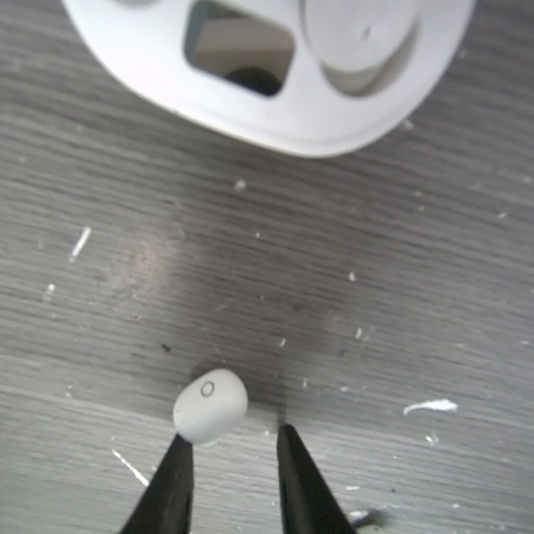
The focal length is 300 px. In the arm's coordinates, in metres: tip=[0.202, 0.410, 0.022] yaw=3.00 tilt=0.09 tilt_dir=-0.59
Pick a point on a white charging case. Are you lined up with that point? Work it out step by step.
White charging case: pixel (293, 125)
Spot straight below the gripper: (236, 422)
Gap right in the picture ≈ 0.011 m
Gap up in the picture ≈ 0.085 m
Picture right, in the arm's axes = (cos(yaw), sin(yaw)) = (cos(3.00), sin(3.00)) = (-0.990, 0.141)
Picture up, in the arm's axes = (-sin(yaw), cos(yaw)) = (-0.141, -0.990)
Move = gap right × picture right + gap up × picture up = 0.011 × (-0.990, 0.141) + 0.085 × (-0.141, -0.990) = (-0.023, -0.083) m
Target = tip + move = (0.202, 0.410) + (-0.023, -0.083) = (0.179, 0.327) m
Length of the move = √((-0.023)² + (-0.083)²) = 0.086 m
Lined up (within 0.02 m)? 0.086 ≥ 0.02, so no
